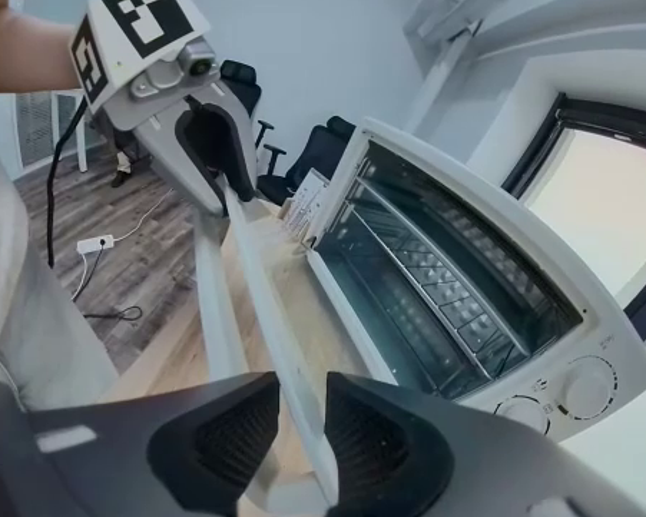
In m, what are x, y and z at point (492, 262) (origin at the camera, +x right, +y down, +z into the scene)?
(0.312, 0.005, 0.349)

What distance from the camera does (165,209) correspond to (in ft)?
4.596

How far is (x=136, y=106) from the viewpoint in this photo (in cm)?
10.4

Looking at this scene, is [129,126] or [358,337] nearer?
[129,126]

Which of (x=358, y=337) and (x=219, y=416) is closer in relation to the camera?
(x=219, y=416)

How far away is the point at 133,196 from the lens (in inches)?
52.58

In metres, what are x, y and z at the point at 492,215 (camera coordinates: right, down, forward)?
(0.153, -0.040, 0.170)

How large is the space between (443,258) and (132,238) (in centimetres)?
158.7

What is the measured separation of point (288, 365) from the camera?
0.356 ft

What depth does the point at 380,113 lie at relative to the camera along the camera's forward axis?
67.06 inches

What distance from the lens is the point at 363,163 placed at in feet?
1.038

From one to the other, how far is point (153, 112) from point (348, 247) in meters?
0.382

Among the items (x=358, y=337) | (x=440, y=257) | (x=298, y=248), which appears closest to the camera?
(x=440, y=257)

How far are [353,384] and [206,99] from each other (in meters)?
0.228

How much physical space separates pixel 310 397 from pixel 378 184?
1.099 feet

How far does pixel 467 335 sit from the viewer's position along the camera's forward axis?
0.389m

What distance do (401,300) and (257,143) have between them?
186.9 cm

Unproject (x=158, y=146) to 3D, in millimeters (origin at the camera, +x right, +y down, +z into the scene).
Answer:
(-118, -84, 123)

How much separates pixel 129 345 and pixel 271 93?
6.977ft

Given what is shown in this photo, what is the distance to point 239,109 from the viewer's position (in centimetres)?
17.3

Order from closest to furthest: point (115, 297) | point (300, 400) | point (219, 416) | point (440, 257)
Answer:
point (219, 416) → point (300, 400) → point (440, 257) → point (115, 297)

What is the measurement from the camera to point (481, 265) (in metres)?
0.338
